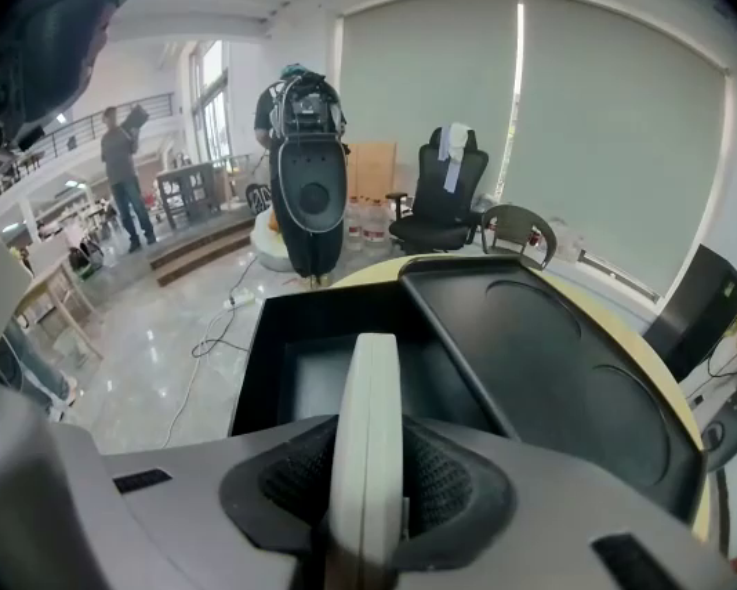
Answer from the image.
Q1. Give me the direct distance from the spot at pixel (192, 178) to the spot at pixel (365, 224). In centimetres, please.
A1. Roughly 304.9 cm in a straight line.

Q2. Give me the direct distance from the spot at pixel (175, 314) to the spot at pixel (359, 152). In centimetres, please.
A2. Roughly 223.3 cm in a straight line.

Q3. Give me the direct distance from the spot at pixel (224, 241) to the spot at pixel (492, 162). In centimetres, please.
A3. Roughly 304.1 cm in a straight line.

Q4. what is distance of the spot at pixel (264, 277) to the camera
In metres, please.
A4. 1.770 m.

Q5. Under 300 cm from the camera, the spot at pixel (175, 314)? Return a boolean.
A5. True

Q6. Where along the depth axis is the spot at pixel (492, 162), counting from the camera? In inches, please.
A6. 62.8 in, roughly.

